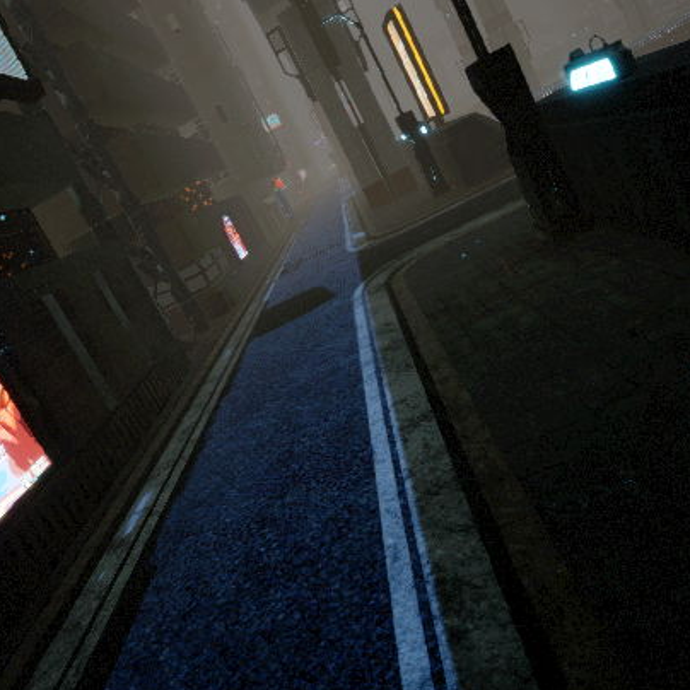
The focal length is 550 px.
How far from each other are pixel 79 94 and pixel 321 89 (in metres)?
10.4

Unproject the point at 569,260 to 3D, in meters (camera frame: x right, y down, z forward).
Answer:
(3.07, -1.23, 8.06)

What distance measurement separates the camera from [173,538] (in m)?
5.98

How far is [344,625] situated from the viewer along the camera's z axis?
3.93 m

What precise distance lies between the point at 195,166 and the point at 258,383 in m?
14.8

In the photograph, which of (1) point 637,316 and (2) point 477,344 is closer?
(1) point 637,316

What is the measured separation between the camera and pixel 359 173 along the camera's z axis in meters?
23.2

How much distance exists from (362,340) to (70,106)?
37.8ft

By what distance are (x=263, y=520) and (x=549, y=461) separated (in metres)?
2.67

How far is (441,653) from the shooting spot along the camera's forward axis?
3.46 meters

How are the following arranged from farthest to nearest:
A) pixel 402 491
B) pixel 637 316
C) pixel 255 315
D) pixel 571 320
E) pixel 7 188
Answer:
pixel 255 315 > pixel 7 188 > pixel 571 320 > pixel 637 316 > pixel 402 491

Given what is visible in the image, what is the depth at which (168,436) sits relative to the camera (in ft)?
30.2

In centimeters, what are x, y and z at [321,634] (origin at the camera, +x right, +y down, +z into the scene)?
(-19, 193, 395)

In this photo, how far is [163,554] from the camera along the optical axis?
5.79 meters

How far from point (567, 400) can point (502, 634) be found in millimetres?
2289

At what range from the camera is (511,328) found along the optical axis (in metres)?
6.92

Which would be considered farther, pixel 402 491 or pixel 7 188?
pixel 7 188

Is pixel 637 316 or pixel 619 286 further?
pixel 619 286

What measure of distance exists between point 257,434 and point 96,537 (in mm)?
2383

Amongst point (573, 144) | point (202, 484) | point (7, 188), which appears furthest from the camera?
point (7, 188)

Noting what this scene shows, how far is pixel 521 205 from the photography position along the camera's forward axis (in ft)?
39.8

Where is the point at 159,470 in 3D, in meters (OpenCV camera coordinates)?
(-2.74, 1.81, 7.94)

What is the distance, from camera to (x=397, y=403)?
255 inches
